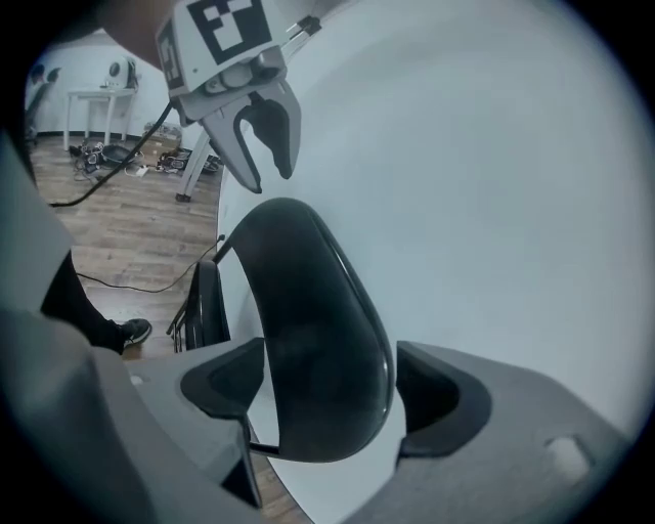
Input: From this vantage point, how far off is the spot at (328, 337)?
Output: 137 millimetres.
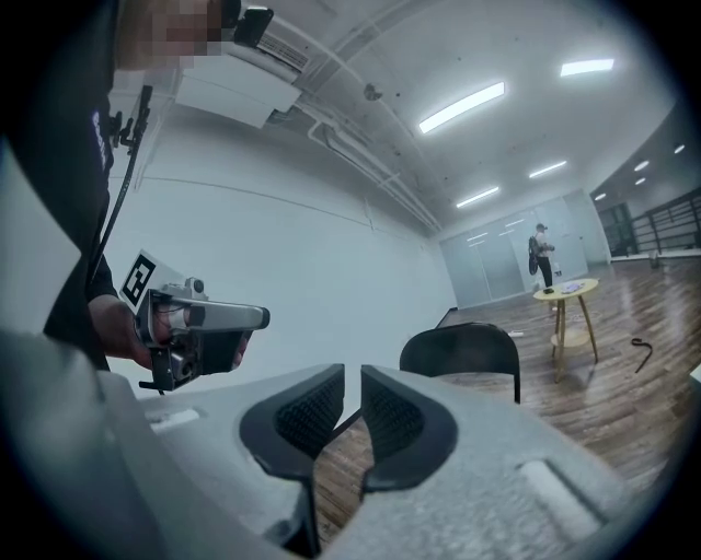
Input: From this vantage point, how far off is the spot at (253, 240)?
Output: 1088 millimetres.
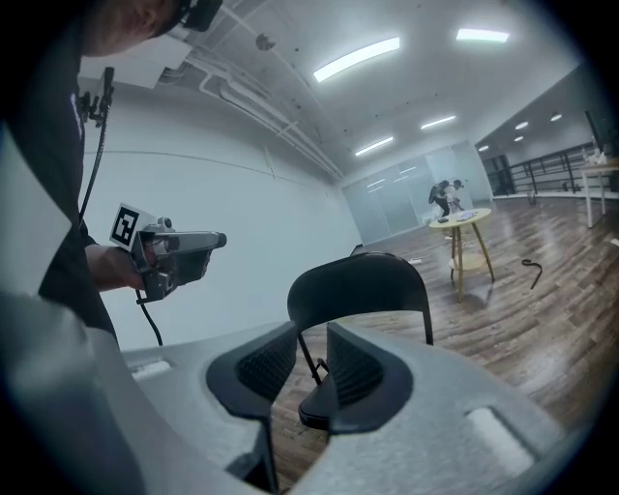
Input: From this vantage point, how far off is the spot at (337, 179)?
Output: 4802 millimetres.
